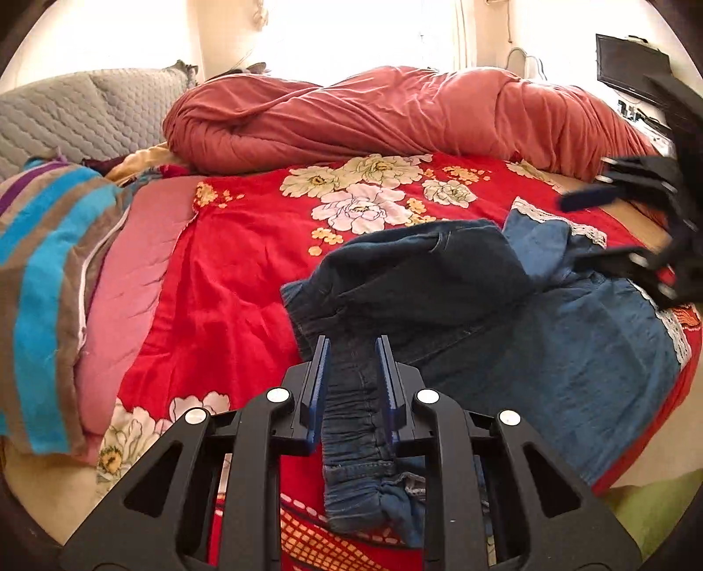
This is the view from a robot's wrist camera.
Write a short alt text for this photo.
Gripper over blue denim clothing on a red floral bedspread
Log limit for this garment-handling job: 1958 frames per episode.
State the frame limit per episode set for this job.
1958 frames
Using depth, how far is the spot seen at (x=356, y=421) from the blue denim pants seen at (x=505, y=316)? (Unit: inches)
Roughly 6.1 inches.
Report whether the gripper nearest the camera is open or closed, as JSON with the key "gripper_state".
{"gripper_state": "open"}
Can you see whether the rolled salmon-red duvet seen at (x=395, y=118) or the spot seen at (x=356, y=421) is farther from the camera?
The rolled salmon-red duvet.
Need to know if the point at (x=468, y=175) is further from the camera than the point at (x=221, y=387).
Yes.
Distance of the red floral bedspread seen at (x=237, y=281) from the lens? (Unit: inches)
Roughly 12.3 inches.
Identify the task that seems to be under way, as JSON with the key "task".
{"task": "handling or folding a garment on a bed"}
